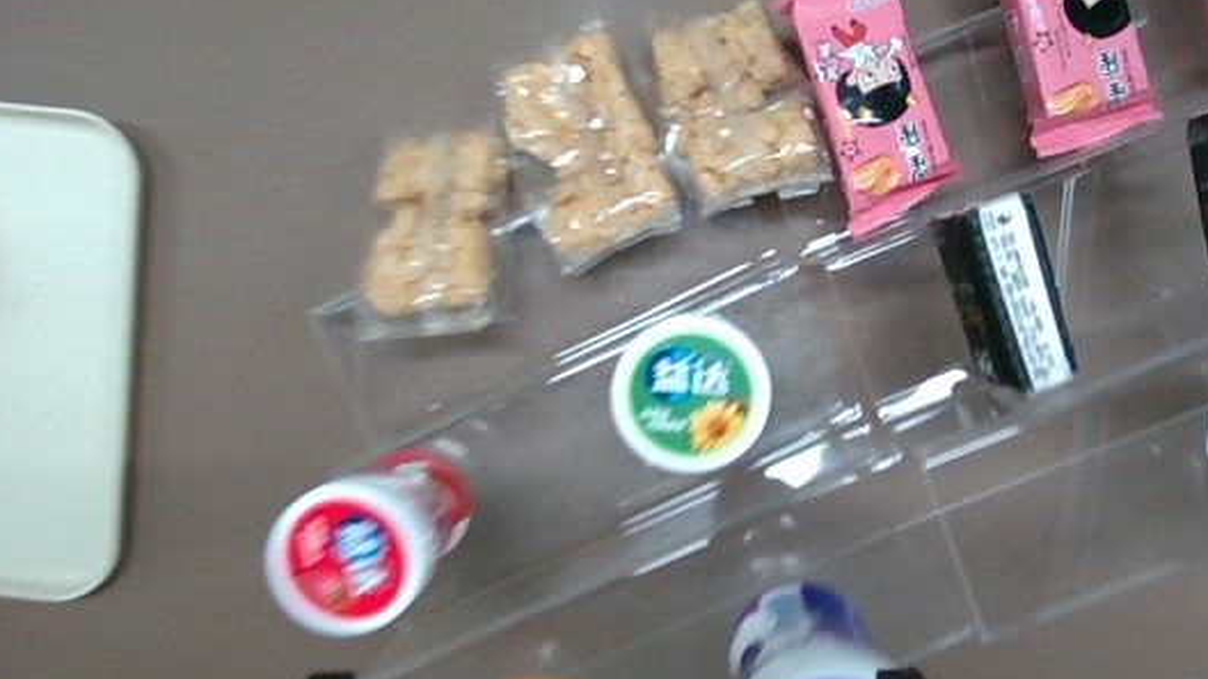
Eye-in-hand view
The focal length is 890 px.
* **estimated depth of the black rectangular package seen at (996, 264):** 32.9 cm.
